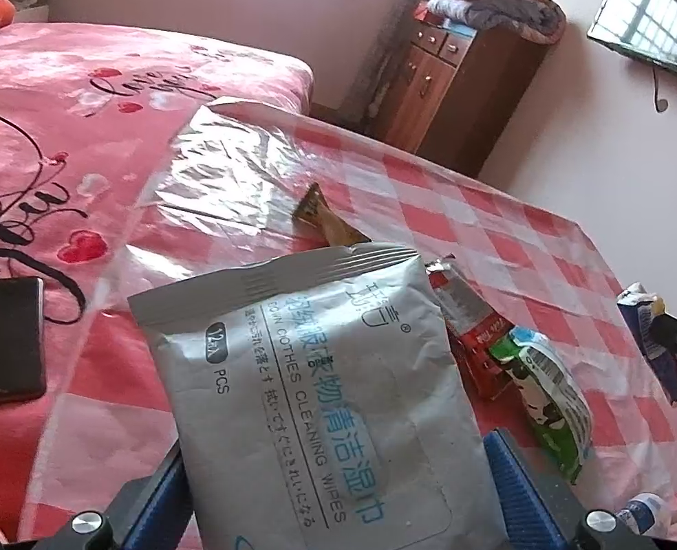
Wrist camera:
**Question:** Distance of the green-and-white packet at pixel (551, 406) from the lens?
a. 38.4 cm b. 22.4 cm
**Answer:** b

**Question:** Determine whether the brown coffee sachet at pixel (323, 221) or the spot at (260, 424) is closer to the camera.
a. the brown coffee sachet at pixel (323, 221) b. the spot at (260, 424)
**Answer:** b

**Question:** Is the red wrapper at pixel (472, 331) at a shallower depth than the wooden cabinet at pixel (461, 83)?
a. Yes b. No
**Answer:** a

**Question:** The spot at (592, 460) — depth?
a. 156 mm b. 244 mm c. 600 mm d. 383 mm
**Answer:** b

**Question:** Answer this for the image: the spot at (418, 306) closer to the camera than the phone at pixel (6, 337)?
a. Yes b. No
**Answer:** a

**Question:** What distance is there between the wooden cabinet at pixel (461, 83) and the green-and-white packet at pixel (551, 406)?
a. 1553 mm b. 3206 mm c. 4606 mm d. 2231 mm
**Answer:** a

